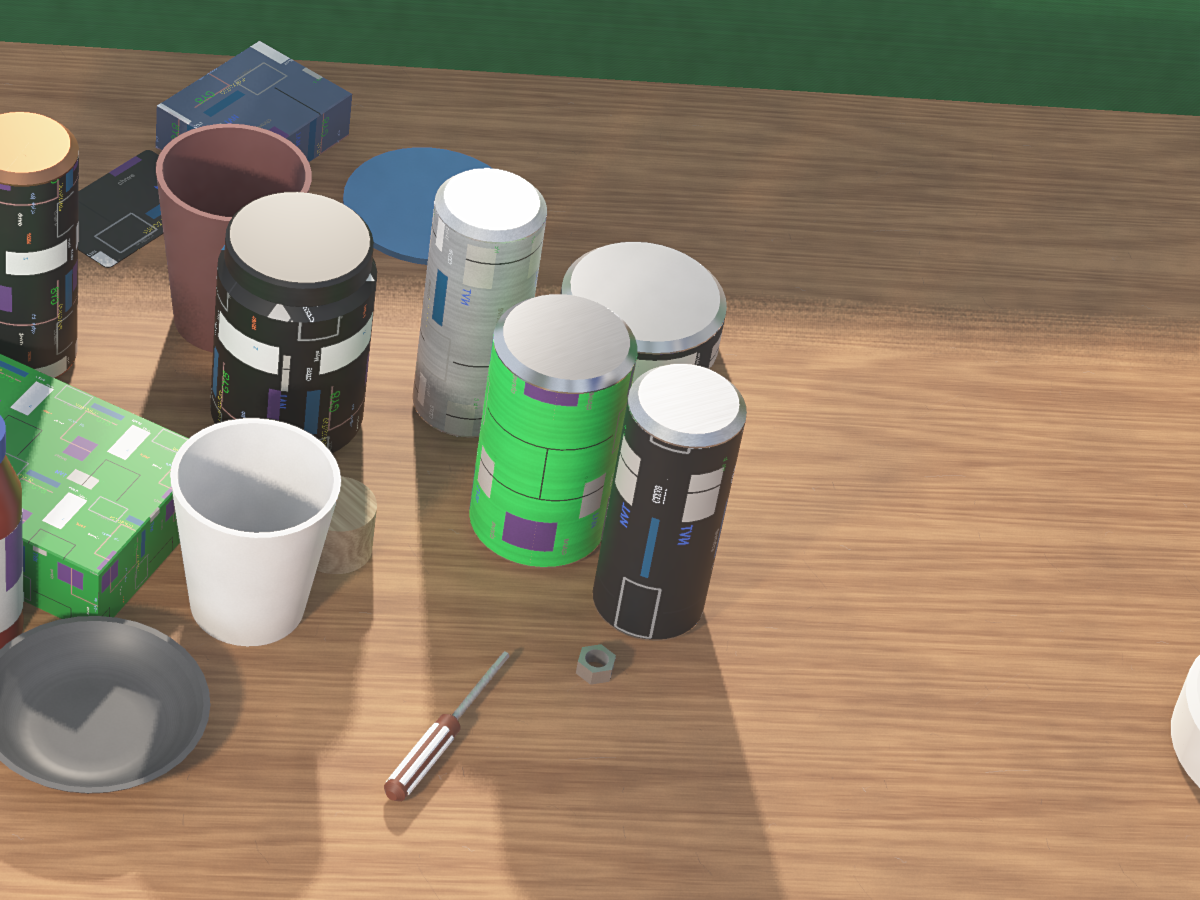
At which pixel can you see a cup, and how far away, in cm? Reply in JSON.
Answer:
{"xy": [253, 497], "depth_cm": 136.0}

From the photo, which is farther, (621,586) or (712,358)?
(712,358)

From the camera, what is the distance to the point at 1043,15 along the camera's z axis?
6.392 ft

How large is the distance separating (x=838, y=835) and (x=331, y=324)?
33.0cm

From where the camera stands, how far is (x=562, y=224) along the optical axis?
1595mm

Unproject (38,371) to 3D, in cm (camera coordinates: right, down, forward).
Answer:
(-26.6, -3.7, 140.1)

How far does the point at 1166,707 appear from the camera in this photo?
139.5cm

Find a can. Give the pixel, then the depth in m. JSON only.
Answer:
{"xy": [473, 289], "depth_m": 1.394}

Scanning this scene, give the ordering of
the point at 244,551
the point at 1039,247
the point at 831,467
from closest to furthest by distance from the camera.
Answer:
1. the point at 244,551
2. the point at 831,467
3. the point at 1039,247

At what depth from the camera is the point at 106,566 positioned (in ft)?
4.325

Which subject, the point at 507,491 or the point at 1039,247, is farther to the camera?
the point at 1039,247

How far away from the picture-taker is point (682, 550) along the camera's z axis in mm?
1337

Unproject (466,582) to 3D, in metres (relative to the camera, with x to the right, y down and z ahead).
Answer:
(-0.063, 0.062, 1.395)

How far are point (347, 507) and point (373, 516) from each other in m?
0.013

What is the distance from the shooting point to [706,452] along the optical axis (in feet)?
4.251

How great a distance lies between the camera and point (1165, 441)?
1.530 meters

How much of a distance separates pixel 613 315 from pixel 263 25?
0.632m

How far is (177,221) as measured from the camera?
4.682ft

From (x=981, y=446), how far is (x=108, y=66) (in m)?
0.529
